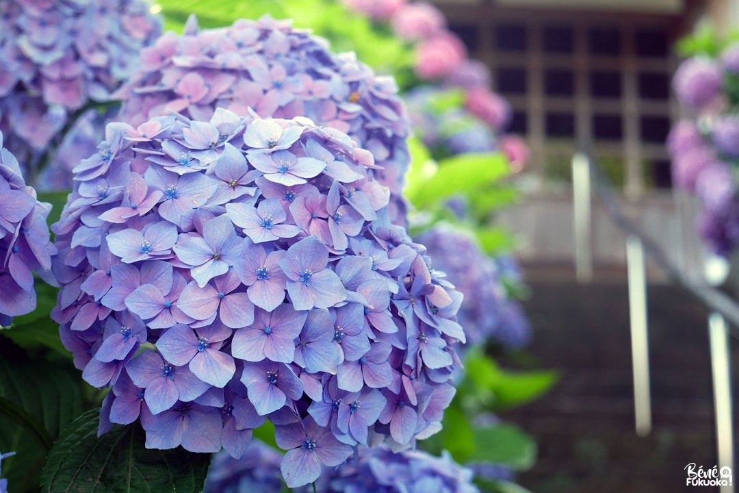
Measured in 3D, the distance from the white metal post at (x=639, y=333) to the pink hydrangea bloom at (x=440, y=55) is 6 ft.
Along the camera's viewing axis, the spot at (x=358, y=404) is 4 ft out.
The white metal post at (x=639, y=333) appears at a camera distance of 16 ft.
